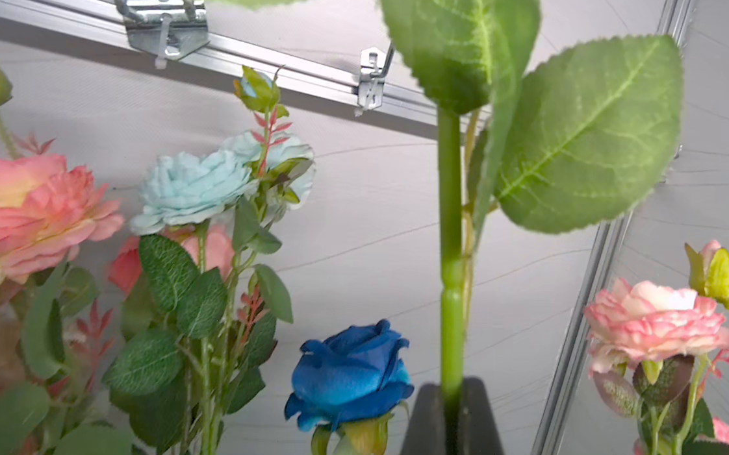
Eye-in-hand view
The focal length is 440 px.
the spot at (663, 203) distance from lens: 60.7cm
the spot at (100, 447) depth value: 24.6cm
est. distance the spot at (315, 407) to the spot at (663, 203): 61.4cm
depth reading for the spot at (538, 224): 8.0cm
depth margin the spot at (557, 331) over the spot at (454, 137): 64.9cm
